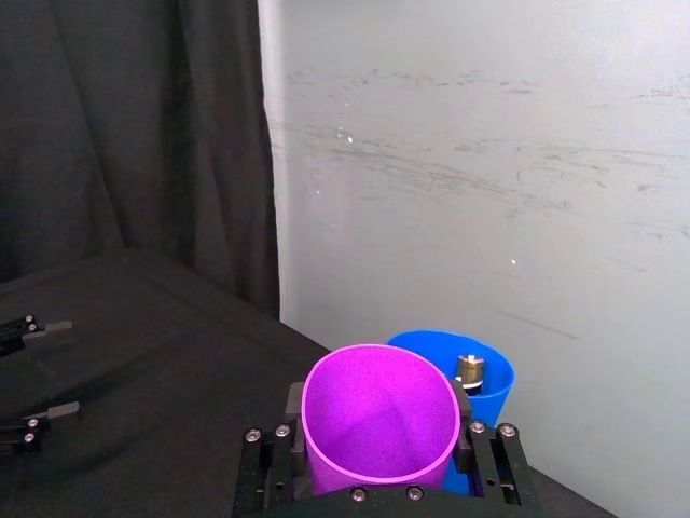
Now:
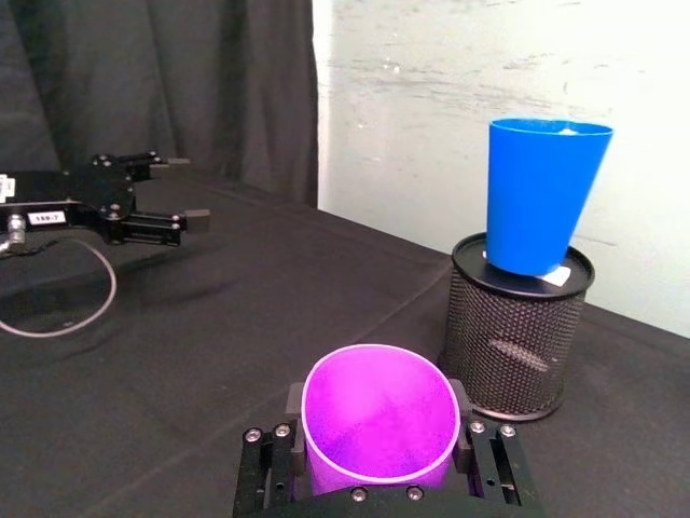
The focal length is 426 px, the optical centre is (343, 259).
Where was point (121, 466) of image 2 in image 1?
out of view
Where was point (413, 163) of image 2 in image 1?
[371, 234]
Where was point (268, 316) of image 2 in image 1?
[163, 498]
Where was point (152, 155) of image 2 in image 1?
[28, 322]
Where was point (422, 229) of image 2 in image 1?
[383, 300]
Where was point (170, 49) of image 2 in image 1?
[107, 127]
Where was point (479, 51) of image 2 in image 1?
[430, 129]
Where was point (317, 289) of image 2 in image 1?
[228, 447]
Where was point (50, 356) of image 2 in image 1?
out of view
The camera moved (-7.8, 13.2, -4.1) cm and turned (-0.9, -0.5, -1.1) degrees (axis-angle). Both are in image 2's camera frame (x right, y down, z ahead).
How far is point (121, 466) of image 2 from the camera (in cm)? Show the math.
In image 1: out of view, so can't triangulate
Estimated depth ~ 24.0 cm
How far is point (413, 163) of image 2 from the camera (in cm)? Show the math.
In image 1: (371, 234)
Lens distortion: small
Corrected for the turn = (371, 234) rotated by (0.9, 0.5, 1.1) degrees = (375, 228)
Disparity in y = 228 - 163 = 65 px
Pixels from centre = 228 - 259 = -31 px
Depth = (focal length * move down - pixels from centre * move ahead) / disparity = (426 * 13.2 - (-31) * (-4.1)) / 65 = (5623.2 - 127.1) / 65 = 5496.1 / 65 = 84.6 cm
